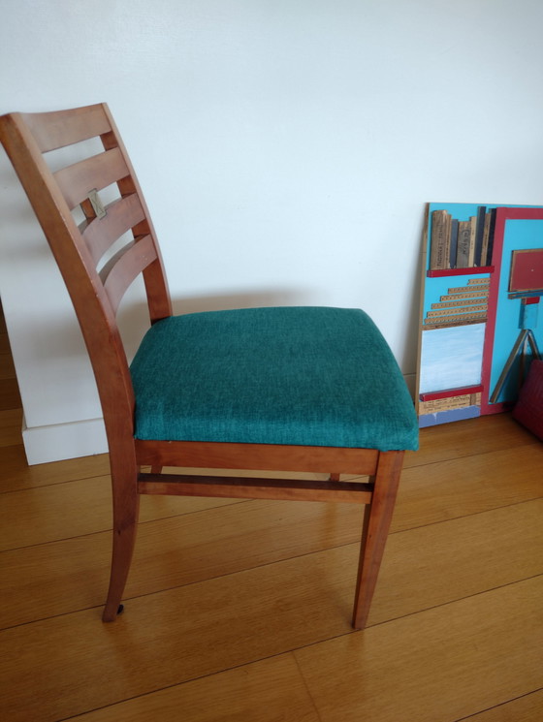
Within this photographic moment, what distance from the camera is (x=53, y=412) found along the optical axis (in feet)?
4.25

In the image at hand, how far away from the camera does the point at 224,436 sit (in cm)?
72

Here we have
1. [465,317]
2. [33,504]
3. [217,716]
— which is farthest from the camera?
[465,317]

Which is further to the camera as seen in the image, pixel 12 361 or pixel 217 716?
pixel 12 361

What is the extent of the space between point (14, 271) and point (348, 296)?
0.84m

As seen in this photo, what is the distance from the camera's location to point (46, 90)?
102 cm

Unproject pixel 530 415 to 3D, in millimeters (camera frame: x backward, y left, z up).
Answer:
(-1455, -750, -157)

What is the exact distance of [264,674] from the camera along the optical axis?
825 mm

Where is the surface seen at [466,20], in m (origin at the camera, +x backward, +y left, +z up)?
(-1.21, -0.47, 0.82)

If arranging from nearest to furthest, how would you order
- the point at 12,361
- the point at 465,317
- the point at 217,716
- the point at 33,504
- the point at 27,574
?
the point at 217,716
the point at 27,574
the point at 33,504
the point at 465,317
the point at 12,361

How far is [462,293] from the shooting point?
1.43 m

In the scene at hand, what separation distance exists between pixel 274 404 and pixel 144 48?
2.69 ft

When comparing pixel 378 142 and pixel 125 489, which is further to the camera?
pixel 378 142

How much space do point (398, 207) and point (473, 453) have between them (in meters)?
0.70

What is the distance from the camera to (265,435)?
0.72 meters

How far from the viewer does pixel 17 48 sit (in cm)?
98

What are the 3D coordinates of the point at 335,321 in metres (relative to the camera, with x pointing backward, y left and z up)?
(-0.97, -0.12, 0.08)

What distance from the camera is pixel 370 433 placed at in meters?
0.71

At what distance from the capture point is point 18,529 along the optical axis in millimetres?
1112

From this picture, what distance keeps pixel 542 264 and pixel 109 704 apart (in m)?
1.51

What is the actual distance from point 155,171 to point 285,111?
13.0 inches

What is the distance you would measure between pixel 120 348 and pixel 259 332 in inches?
11.3
